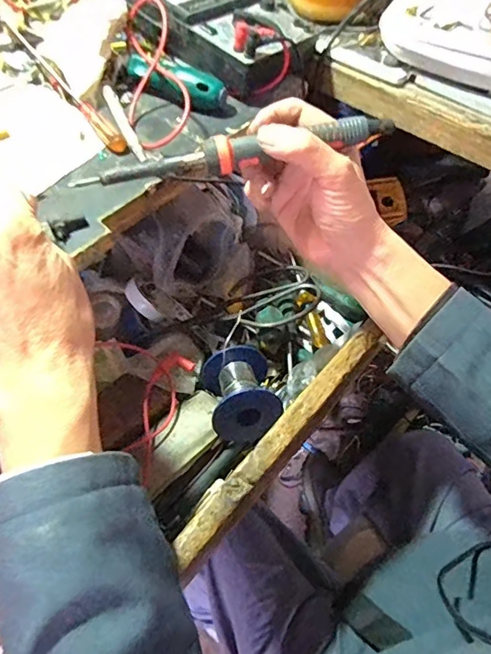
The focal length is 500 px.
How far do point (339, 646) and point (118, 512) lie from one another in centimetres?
30.0

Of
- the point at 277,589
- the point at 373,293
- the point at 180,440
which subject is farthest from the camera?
the point at 277,589

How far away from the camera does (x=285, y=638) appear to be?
48.1cm

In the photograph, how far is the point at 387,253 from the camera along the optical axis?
37.9cm

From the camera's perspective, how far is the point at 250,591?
528mm

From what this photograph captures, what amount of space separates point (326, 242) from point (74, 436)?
23.2 centimetres

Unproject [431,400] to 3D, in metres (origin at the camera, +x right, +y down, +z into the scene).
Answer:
(0.151, 0.060, 0.396)

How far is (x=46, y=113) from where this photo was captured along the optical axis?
0.44m

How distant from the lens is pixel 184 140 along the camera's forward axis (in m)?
0.43

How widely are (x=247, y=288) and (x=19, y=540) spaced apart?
351 millimetres

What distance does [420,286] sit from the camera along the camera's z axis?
0.38 m

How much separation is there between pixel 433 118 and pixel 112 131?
30.3cm

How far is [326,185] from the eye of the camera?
34.8cm

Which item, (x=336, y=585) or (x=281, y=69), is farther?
(x=336, y=585)

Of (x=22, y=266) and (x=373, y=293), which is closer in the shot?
(x=22, y=266)

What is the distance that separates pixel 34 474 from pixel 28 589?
5.8cm

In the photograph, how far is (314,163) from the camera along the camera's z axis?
0.34 m

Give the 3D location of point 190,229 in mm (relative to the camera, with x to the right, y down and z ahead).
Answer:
(-59, -105, 537)

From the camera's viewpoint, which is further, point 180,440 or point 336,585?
point 336,585

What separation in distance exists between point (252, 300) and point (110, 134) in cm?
21.4

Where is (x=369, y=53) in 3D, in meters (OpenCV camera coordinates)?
(0.126, -0.277, 0.501)

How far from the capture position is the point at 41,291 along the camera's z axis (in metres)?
0.29

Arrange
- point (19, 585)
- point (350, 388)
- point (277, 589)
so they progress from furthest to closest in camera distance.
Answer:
1. point (350, 388)
2. point (277, 589)
3. point (19, 585)
